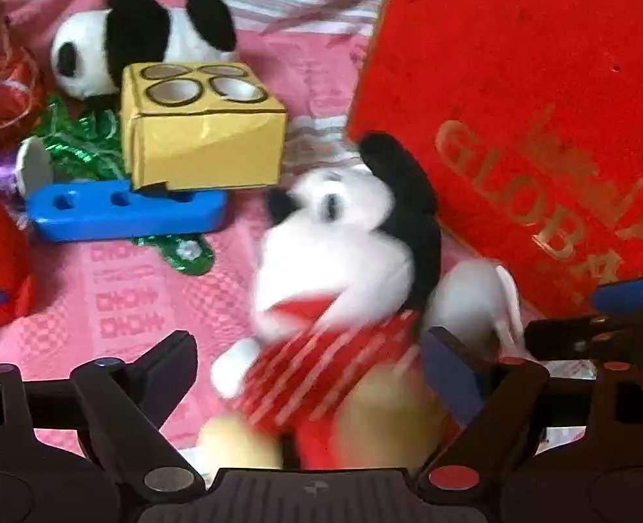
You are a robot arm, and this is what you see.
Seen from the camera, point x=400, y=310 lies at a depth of 8.4 in.
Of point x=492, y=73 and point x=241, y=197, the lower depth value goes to point x=492, y=73.
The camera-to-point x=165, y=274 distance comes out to 11.9 in.
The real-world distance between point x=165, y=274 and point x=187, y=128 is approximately 3.7 in.
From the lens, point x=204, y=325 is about 11.3 in away.
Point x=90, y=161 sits 12.9 in from the camera.
